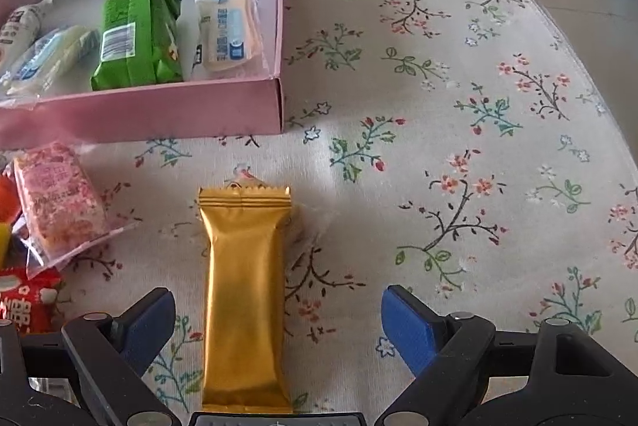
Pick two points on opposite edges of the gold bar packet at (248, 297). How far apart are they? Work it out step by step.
Physical size ≈ 3.3 cm
Edge pixels: (207, 297), (284, 297)
Apparent size = 284 − 207 = 77 px
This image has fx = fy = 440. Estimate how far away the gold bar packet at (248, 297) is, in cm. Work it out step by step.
Distance = focal length × physical size ÷ apparent size = 440 × 3.3 ÷ 77 = 18.9 cm
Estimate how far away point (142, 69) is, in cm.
23.2
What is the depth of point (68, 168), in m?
0.216
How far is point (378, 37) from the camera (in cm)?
28.7
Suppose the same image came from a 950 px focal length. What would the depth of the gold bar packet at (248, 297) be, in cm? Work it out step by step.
Distance = focal length × physical size ÷ apparent size = 950 × 3.3 ÷ 77 = 40.7 cm
